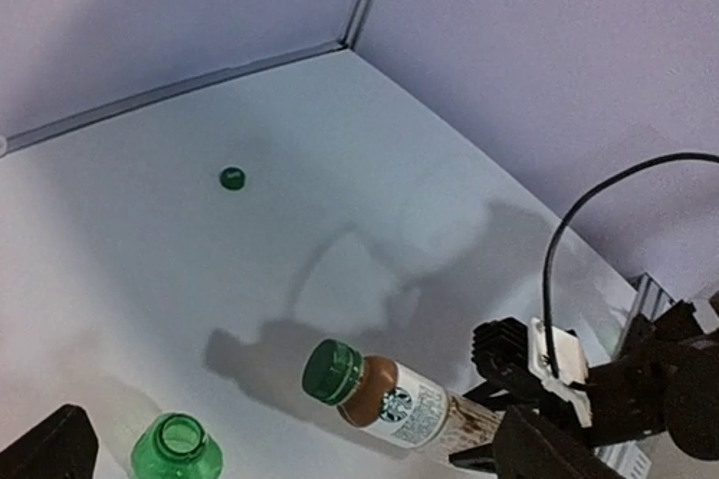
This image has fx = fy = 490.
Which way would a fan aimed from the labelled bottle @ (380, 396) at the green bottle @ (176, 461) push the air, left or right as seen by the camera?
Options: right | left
left
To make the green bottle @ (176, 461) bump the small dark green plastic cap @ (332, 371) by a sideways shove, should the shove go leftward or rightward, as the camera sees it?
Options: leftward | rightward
rightward
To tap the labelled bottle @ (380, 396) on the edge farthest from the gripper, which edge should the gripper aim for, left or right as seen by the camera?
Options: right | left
right
